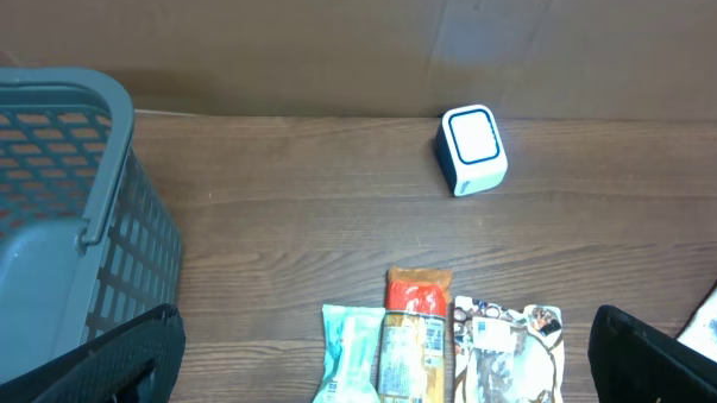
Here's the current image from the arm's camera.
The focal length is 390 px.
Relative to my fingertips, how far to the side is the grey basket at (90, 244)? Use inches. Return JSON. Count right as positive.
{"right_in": -9.0}
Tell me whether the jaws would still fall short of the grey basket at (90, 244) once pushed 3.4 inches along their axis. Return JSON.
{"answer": true}
